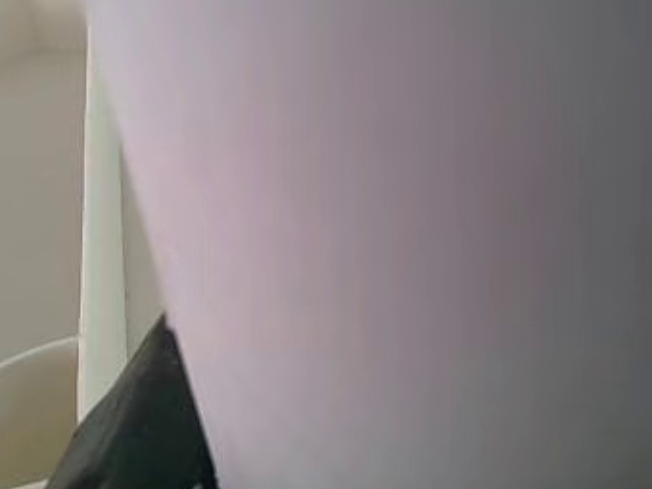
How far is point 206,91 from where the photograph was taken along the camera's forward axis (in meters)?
0.052

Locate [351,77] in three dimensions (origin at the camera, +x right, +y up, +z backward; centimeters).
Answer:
(0.2, 1.0, -4.7)

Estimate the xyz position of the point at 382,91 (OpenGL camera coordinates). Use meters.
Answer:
(0.003, 0.009, -0.046)

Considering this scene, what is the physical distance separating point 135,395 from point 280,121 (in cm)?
3.0

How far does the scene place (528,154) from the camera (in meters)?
0.046

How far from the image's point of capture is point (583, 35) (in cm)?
4.2

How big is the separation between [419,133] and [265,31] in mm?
11

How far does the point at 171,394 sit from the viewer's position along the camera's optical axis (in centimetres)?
6.7

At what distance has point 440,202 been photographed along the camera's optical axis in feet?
0.161

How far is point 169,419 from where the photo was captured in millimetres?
65

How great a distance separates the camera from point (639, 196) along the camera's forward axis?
47mm

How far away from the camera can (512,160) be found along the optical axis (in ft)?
0.153

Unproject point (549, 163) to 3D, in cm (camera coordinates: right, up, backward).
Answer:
(1.4, 0.5, -4.7)

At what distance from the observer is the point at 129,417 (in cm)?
6.5

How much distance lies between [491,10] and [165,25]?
2.2 cm
